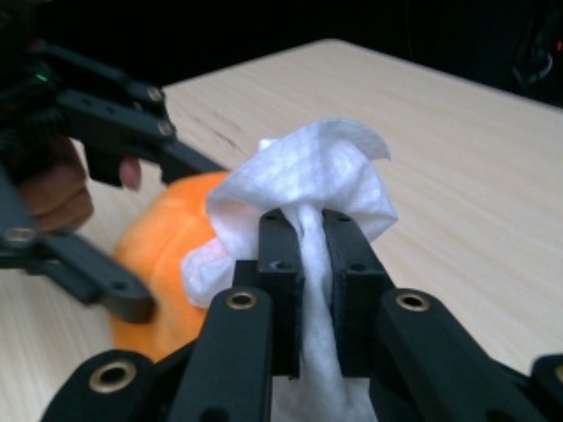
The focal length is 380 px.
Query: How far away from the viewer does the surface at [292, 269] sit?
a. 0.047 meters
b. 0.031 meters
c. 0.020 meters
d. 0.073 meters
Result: d
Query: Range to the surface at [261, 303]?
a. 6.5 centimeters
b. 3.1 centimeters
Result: a
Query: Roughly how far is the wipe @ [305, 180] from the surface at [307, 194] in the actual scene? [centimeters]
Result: 0.4 centimeters.
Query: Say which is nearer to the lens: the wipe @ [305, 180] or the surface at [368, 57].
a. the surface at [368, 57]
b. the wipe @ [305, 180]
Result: b
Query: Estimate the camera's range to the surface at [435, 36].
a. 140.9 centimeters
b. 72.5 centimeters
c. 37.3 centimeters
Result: a
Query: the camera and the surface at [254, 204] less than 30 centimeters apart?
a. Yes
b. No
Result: a
